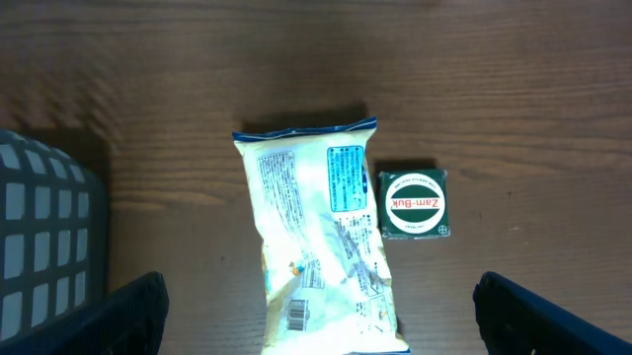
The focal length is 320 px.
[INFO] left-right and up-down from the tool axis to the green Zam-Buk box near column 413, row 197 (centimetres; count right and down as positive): (8.8, 7.5)
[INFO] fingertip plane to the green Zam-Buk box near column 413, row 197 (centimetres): 18.9
